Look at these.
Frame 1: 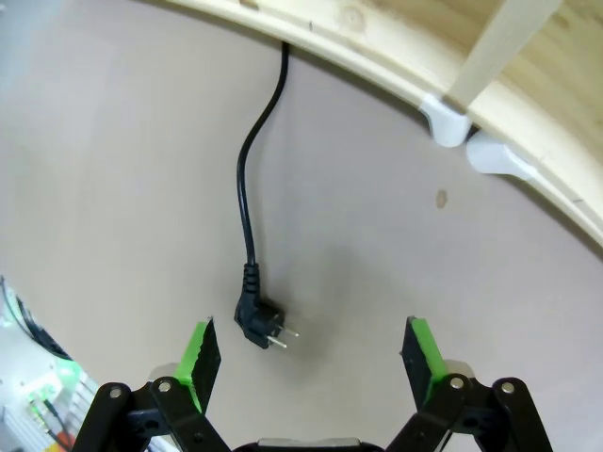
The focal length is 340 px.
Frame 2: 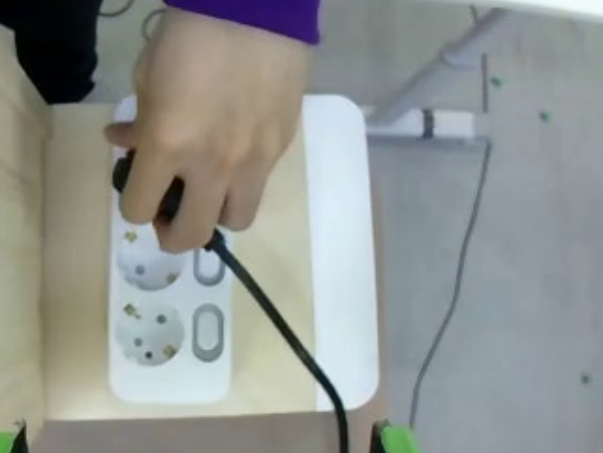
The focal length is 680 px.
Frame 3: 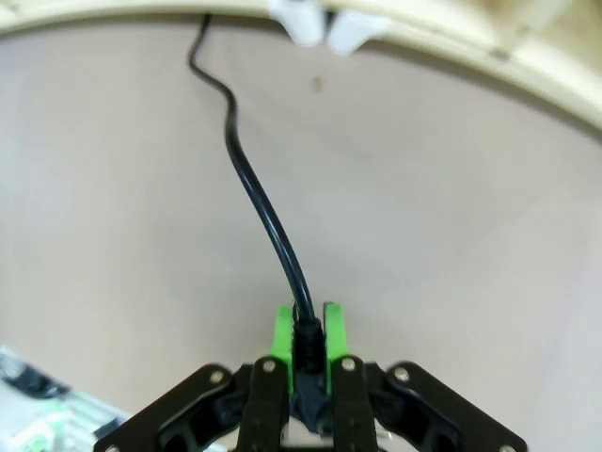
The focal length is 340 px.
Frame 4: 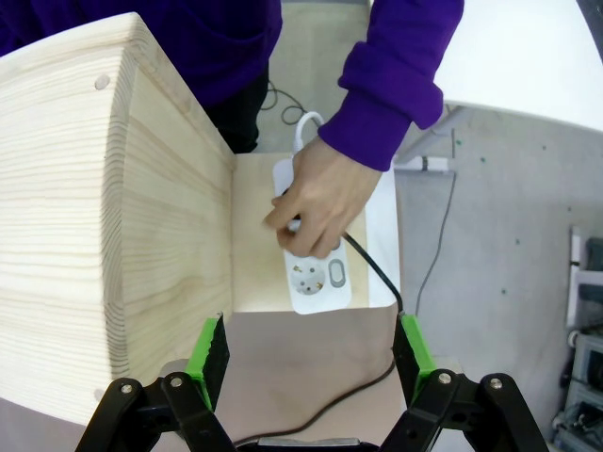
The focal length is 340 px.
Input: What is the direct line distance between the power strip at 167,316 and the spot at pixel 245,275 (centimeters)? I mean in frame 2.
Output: roughly 5.3cm
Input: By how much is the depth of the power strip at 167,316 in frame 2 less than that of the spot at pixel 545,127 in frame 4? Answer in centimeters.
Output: 104.8cm
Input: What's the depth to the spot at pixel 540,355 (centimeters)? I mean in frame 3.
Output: roughly 27.9cm
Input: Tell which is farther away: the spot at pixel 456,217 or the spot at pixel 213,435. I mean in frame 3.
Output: the spot at pixel 456,217
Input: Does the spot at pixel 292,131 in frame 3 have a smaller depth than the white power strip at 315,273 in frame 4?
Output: yes
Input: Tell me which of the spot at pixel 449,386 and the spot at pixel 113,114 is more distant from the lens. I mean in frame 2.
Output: the spot at pixel 449,386
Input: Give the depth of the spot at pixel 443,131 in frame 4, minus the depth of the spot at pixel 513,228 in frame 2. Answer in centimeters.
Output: -58.5cm
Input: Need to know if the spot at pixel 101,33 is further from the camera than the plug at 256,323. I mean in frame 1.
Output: yes
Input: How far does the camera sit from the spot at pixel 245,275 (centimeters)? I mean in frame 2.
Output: roughly 39.2cm
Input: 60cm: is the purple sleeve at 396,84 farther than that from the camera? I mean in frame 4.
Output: no
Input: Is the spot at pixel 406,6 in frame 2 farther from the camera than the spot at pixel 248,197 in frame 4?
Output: yes
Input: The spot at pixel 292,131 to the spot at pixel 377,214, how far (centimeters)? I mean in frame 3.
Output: roughly 10.5cm
